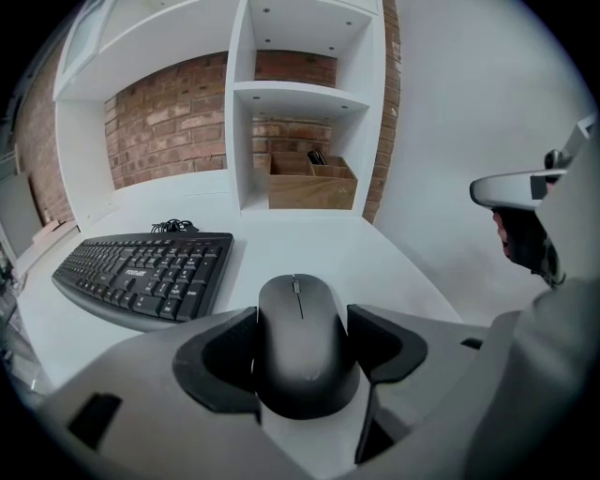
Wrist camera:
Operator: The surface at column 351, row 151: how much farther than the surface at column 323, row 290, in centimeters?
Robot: About 19.1 centimeters.
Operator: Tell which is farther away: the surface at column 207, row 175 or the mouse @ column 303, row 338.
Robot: The surface at column 207, row 175.
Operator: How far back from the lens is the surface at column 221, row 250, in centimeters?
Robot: About 15.9 centimeters.
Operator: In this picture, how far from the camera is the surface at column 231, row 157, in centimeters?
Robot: About 22.6 centimeters.
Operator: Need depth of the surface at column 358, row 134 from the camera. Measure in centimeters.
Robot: About 26.3 centimeters.
